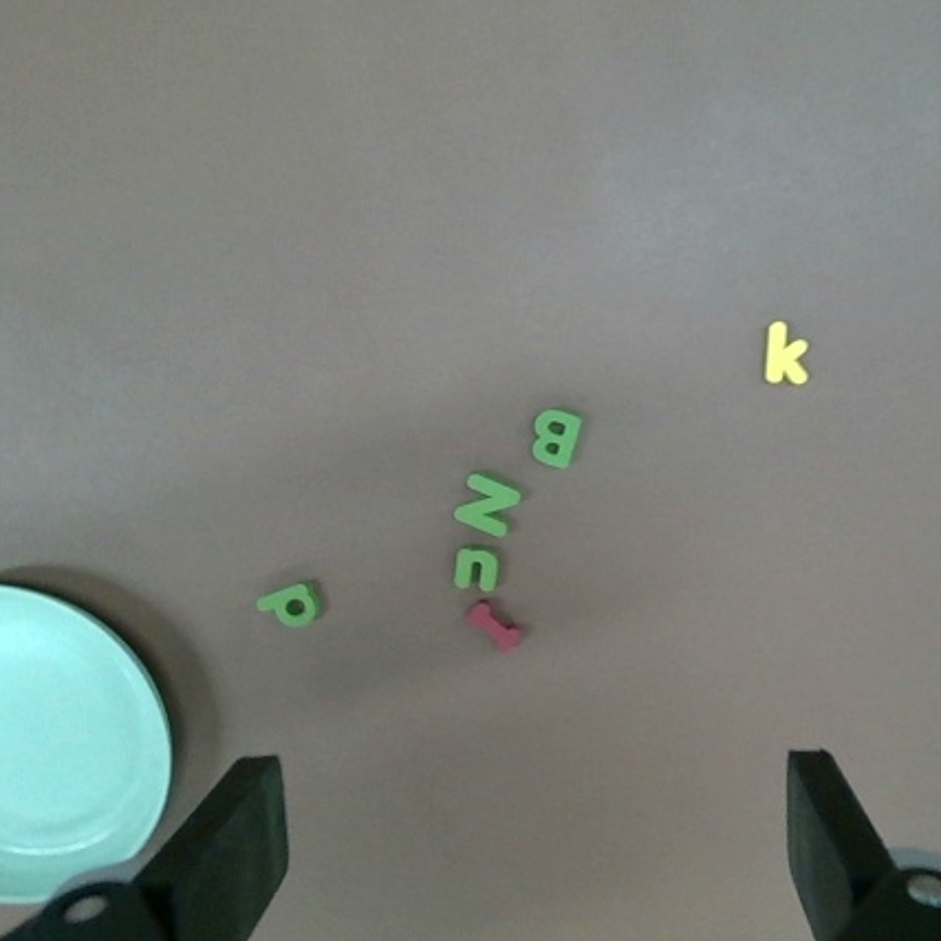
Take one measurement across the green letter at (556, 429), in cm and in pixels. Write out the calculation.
Real span ≈ 3.3 cm
Edges: (549, 466), (560, 410)
Span in pixels = √((560 − 549)² + (466 − 410)²) = 57 px
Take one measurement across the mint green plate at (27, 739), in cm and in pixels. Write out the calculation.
Real span ≈ 19.3 cm
Edges: (27, 591), (27, 902)
Span in pixels = 902 − 591 = 311 px
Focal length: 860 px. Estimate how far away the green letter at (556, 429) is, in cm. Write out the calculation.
Distance from the camera = focal length × real span / span in pixels = 860 × 3.3 / 57 = 49.8 cm
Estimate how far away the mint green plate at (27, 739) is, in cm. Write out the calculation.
Distance from the camera = focal length × real span / span in pixels = 860 × 19.3 / 311 = 53.4 cm
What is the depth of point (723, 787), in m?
0.524
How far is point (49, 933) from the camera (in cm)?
9.9
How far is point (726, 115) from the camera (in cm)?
45.8
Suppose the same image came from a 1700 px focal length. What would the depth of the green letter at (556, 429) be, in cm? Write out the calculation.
Distance from the camera = focal length × real span / span in pixels = 1700 × 3.3 / 57 = 98.4 cm
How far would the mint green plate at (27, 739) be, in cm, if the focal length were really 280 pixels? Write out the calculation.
Distance from the camera = focal length × real span / span in pixels = 280 × 19.3 / 311 = 17.4 cm
